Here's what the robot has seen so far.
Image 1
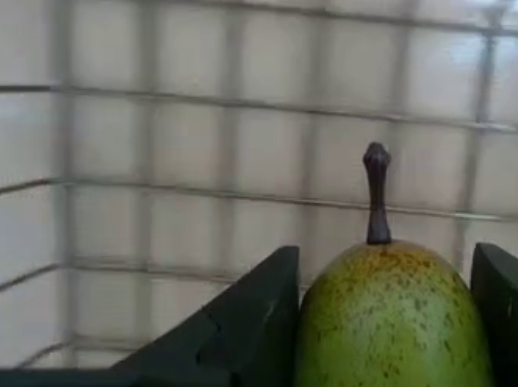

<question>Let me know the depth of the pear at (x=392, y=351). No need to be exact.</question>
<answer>About 8 cm</answer>
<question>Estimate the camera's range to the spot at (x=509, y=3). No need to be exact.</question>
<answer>About 15 cm</answer>
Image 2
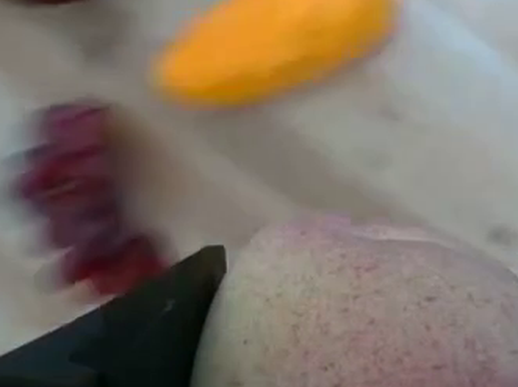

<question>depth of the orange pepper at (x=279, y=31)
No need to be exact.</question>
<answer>About 21 cm</answer>
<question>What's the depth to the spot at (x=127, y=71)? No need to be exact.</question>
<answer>About 29 cm</answer>
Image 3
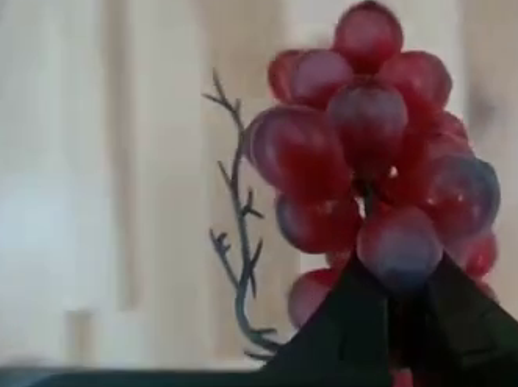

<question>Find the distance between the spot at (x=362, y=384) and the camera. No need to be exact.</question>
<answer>About 3 cm</answer>
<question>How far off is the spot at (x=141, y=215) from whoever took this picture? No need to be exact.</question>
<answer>About 28 cm</answer>
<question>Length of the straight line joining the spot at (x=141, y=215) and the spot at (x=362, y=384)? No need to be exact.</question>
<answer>About 26 cm</answer>
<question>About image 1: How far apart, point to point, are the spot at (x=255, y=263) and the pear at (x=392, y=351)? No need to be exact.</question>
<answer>About 10 cm</answer>
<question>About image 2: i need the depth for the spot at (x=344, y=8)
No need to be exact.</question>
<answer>About 21 cm</answer>
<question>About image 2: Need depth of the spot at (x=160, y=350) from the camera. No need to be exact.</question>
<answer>About 8 cm</answer>
